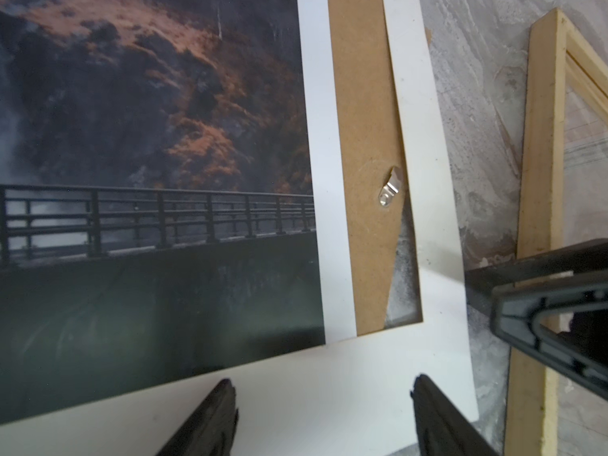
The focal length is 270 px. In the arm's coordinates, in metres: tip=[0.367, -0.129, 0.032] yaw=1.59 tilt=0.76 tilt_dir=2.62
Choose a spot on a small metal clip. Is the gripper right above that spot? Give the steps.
Small metal clip: pixel (389, 191)
Where the gripper would land: (300, 377)
Offset right in the picture ≈ 0.050 m
Offset up in the picture ≈ 0.081 m
Picture right, in the arm's axes = (cos(yaw), sin(yaw)) = (cos(1.59), sin(1.59)) = (-0.019, 1.000)
Picture up, in the arm's axes = (-sin(yaw), cos(yaw)) = (-1.000, -0.019)
Move = offset right * picture right + offset up * picture up = 0.050 * (-0.019, 1.000) + 0.081 * (-1.000, -0.019) = (-0.082, 0.048) m
New position = tip + move = (0.367, -0.129) + (-0.082, 0.048) = (0.285, -0.081) m
Distance to move = sqrt((-0.082)^2 + 0.048^2) = 0.095 m
Lined up (within 0.02 m)? 0.095 >= 0.02, so no
